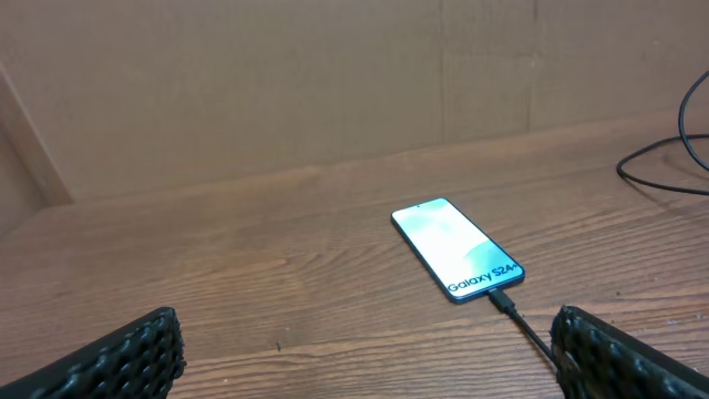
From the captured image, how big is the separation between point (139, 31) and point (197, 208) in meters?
0.26

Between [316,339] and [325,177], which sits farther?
[325,177]

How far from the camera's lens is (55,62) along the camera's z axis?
519 millimetres

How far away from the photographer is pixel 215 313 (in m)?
0.35

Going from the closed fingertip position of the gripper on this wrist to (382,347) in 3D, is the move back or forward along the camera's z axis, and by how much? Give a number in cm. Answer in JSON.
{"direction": "forward", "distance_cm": 19.0}

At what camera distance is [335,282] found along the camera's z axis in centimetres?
36.0

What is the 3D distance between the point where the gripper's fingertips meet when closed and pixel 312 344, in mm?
223

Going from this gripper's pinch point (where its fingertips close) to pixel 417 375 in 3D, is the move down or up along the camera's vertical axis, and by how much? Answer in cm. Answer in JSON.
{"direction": "down", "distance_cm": 9.4}

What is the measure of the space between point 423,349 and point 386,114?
39.9 centimetres

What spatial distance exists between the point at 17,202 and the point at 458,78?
74.8cm

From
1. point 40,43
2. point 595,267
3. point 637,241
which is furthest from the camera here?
point 40,43

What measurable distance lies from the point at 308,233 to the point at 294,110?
228mm

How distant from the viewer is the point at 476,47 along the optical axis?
54.5 centimetres

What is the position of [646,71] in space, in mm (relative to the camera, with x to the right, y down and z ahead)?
(474, -209, 581)

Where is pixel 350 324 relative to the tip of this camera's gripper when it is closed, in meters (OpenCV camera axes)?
(-0.003, 0.073, 0.215)

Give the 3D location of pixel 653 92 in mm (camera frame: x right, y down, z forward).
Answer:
(499, -180, 598)

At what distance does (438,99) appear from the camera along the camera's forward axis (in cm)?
57.9

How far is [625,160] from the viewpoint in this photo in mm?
481

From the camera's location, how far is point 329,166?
1.996ft

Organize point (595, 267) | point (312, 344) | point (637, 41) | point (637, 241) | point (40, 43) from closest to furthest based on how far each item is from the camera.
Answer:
point (312, 344)
point (595, 267)
point (637, 241)
point (40, 43)
point (637, 41)

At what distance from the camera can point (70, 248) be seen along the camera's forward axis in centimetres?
49.8

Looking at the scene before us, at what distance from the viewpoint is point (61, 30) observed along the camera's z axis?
49.9 centimetres

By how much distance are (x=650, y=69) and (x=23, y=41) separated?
37.41 inches

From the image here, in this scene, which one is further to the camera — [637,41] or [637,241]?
[637,41]

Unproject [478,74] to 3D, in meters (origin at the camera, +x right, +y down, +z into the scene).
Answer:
(0.193, -0.197, 0.565)

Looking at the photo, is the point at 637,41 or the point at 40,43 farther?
the point at 637,41

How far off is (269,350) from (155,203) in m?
0.40
